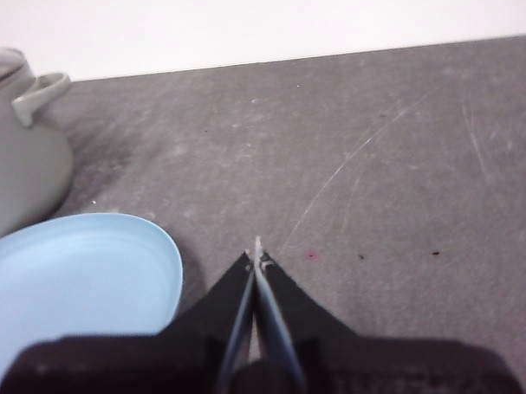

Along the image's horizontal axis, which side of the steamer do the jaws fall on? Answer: right
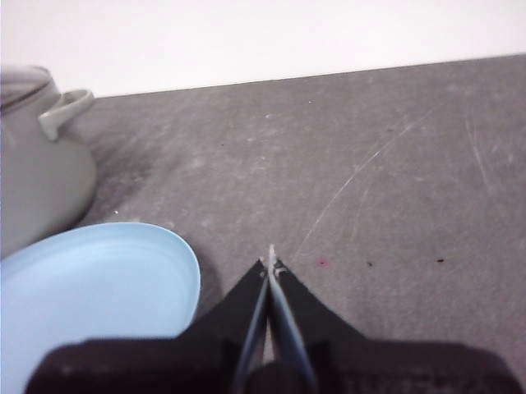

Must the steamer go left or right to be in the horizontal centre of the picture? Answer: right
